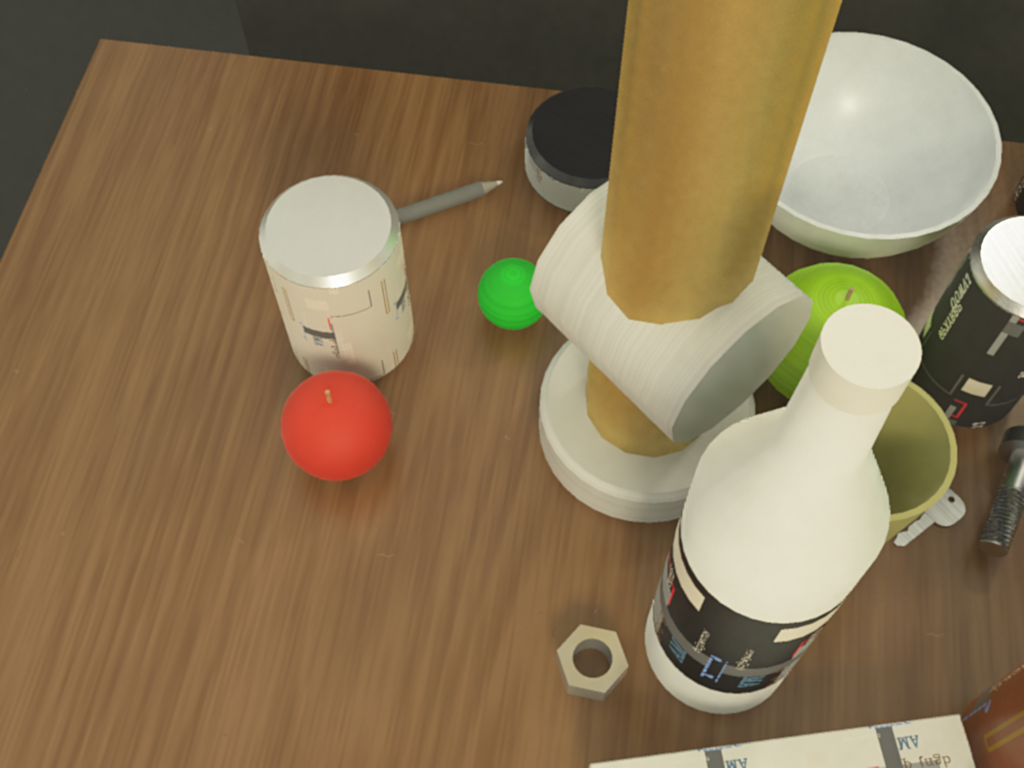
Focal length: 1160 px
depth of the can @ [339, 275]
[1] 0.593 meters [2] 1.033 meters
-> 1
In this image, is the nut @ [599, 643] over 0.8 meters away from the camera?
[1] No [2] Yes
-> 1
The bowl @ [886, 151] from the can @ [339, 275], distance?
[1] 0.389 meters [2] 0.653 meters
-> 1
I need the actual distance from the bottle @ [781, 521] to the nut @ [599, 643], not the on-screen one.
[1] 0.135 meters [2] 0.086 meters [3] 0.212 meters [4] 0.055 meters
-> 3
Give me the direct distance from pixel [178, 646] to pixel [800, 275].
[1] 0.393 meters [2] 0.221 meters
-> 1
